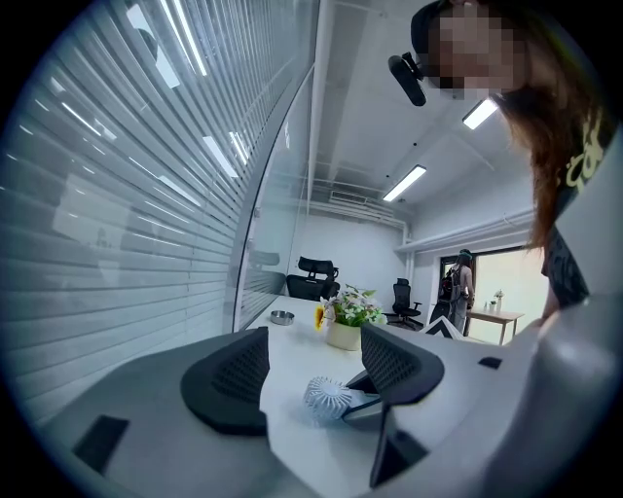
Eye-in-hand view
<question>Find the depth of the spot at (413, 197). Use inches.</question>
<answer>128.9</answer>
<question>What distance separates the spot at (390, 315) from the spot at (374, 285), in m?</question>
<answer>1.058</answer>
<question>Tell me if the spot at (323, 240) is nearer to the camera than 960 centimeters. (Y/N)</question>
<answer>Y.</answer>
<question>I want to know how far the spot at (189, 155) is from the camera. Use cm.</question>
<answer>15.9</answer>
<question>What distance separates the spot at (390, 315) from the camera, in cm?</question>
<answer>373.9</answer>
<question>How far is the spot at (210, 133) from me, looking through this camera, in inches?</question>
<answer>7.2</answer>
